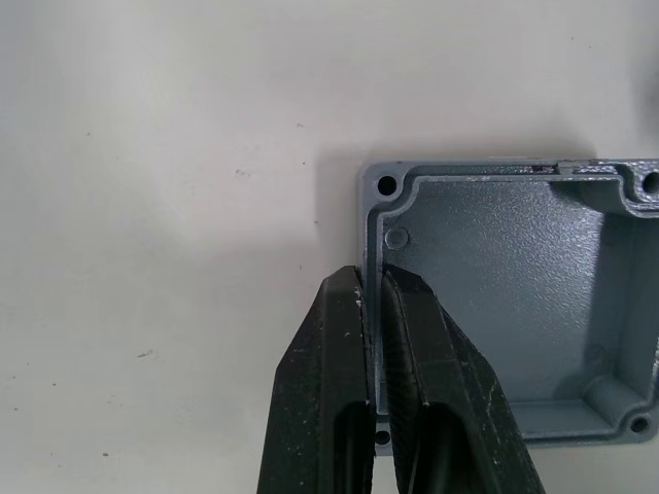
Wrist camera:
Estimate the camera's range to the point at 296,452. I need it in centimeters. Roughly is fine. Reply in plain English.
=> 5 centimetres from the camera.
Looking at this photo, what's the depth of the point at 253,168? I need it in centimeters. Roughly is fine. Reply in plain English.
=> The depth is 10 centimetres.
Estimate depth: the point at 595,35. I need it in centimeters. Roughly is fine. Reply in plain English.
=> It's 9 centimetres away.
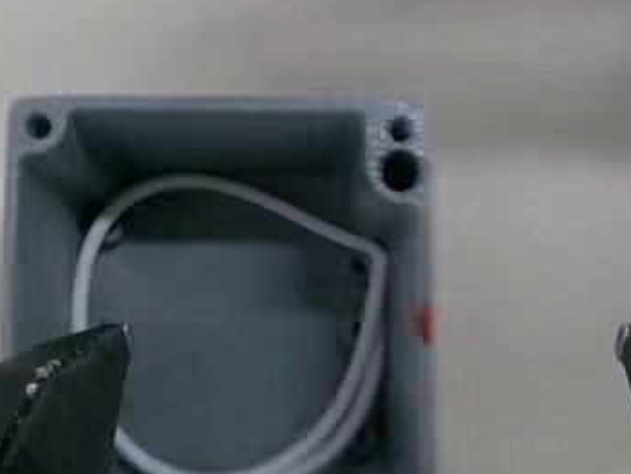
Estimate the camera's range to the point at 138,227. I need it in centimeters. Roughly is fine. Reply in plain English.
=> 15 centimetres from the camera.
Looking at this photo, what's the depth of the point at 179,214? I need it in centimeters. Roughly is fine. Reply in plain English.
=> The depth is 15 centimetres.
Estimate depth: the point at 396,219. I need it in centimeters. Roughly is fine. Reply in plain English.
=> It's 13 centimetres away.
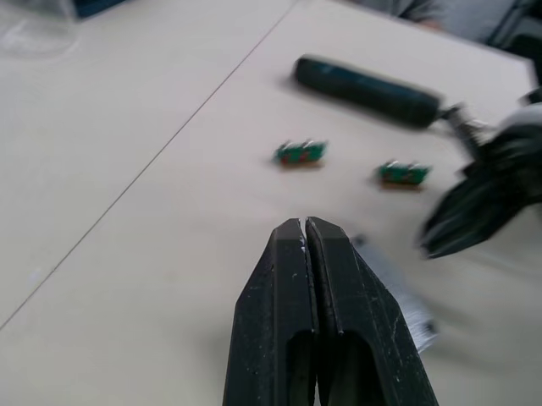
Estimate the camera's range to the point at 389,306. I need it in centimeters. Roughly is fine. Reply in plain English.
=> 6 centimetres from the camera.
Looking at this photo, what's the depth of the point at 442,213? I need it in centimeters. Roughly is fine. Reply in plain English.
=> The depth is 20 centimetres.
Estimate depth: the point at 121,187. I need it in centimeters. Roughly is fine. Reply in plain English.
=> It's 28 centimetres away.
